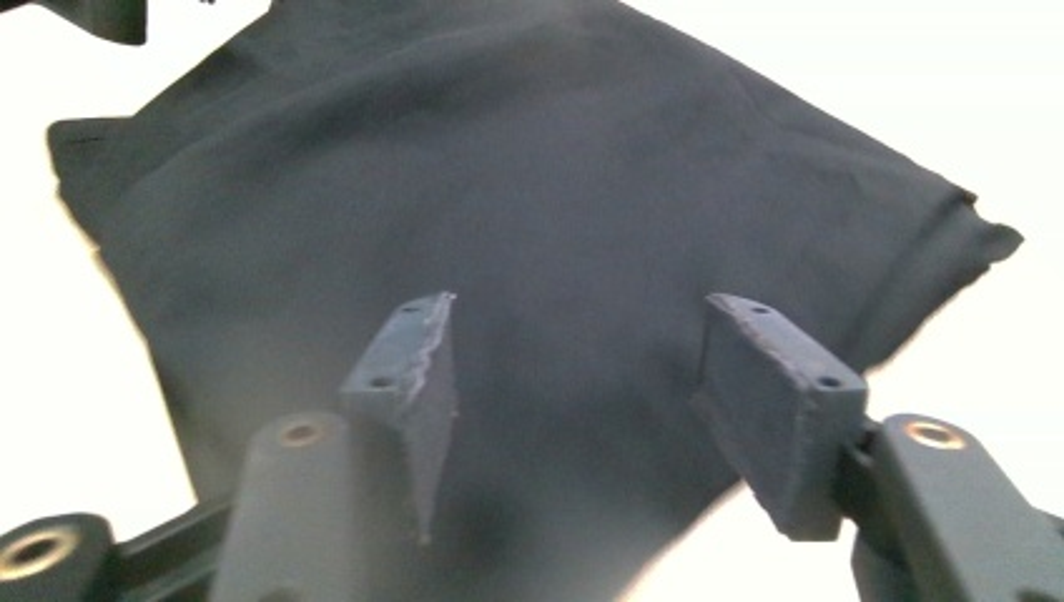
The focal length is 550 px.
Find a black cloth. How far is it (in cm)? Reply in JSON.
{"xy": [515, 154], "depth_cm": 23.2}
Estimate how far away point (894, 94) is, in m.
0.259
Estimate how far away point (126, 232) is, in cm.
21.7
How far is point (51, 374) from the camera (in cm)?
19.4
